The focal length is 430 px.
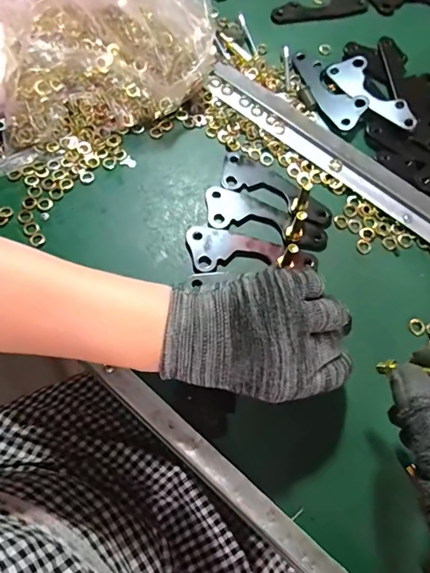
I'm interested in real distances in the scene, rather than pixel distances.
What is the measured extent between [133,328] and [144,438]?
0.238 metres

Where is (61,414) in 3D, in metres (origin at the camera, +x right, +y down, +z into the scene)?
(-0.158, 0.132, 0.446)

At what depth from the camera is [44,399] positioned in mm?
474

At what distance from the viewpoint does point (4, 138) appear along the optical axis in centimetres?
39.2

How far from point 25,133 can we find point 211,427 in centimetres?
30.5

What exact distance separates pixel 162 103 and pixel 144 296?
0.720 feet

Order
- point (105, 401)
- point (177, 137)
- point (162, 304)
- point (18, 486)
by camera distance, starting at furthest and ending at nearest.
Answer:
1. point (105, 401)
2. point (177, 137)
3. point (18, 486)
4. point (162, 304)

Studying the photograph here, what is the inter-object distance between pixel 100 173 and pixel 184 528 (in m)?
0.361

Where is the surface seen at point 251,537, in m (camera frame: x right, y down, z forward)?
(0.038, 0.261, 0.450)

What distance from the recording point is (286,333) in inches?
9.98

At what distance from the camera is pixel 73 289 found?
0.865 ft

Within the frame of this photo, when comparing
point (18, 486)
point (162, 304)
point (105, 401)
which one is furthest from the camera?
point (105, 401)

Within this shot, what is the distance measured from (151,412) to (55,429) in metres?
0.166

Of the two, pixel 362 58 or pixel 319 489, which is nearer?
pixel 319 489

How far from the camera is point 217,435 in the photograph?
1.009ft

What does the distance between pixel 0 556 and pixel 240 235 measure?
275 millimetres

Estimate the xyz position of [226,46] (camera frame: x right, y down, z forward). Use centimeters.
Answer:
(1.2, -25.3, 45.5)

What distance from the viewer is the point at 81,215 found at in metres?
0.378

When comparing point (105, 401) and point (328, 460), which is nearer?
point (328, 460)

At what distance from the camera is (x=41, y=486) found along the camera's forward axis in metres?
0.354

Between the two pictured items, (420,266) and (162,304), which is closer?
(162,304)

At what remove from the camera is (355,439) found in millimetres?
314

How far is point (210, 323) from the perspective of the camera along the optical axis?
0.874 ft
